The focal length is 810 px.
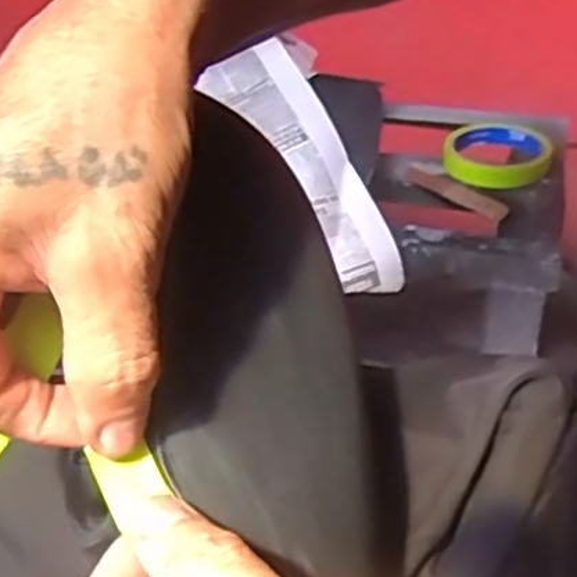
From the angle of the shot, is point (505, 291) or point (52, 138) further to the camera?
point (505, 291)

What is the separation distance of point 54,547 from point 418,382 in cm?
21.0

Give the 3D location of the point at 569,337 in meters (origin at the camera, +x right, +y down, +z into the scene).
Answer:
(0.353, 0.062, 1.035)

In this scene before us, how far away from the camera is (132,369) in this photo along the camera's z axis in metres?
0.22

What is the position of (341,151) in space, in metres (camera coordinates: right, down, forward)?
(0.044, -0.112, 0.671)

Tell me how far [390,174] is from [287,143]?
0.377 ft

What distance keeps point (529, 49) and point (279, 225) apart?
2.388 ft

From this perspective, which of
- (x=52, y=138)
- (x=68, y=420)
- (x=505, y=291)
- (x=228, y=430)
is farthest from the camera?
(x=505, y=291)

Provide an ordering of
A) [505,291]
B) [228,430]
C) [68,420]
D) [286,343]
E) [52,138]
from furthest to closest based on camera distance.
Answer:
[505,291] → [286,343] → [228,430] → [68,420] → [52,138]

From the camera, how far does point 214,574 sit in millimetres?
205

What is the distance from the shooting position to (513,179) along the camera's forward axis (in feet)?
2.31

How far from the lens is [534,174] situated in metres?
0.71

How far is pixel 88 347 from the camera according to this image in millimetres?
212

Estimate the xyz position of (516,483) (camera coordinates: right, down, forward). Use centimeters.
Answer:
(10.8, 9.2, 38.9)

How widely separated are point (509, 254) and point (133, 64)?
454mm

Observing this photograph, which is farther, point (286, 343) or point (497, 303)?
point (497, 303)

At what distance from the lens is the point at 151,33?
210mm

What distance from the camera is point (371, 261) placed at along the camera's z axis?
626mm

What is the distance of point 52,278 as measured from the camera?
0.21 meters

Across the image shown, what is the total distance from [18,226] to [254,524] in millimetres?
118

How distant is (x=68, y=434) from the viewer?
9.11 inches

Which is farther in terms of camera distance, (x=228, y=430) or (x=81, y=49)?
(x=228, y=430)

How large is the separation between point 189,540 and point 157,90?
0.388 ft
